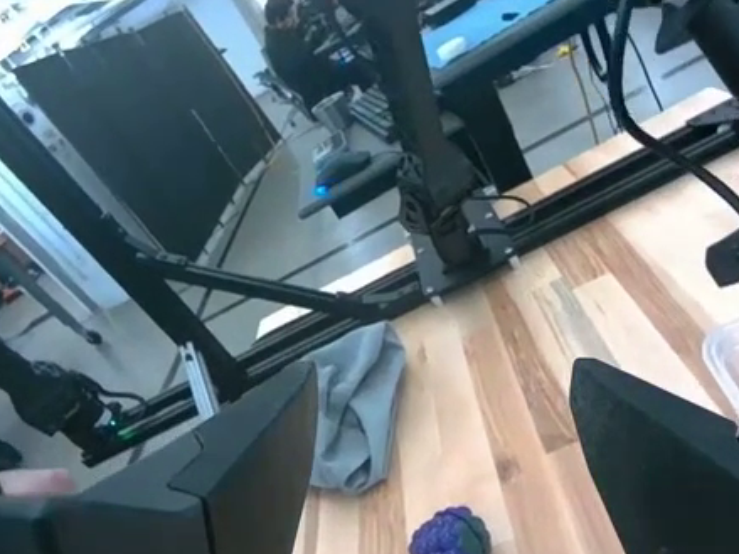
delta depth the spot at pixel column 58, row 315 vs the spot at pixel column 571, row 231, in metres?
3.50 m
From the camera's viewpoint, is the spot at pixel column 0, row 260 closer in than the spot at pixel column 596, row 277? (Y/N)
N
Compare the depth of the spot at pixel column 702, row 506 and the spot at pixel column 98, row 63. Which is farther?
the spot at pixel column 98, row 63
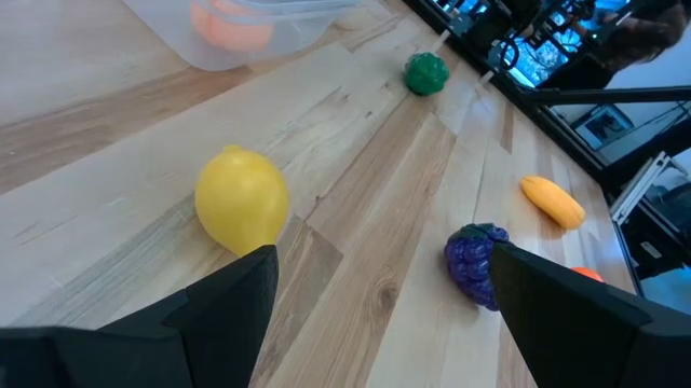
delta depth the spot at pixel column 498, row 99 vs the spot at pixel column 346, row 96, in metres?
0.28 m
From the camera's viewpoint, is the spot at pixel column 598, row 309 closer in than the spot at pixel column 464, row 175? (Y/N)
Y
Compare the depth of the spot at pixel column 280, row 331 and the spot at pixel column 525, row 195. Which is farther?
the spot at pixel column 525, row 195
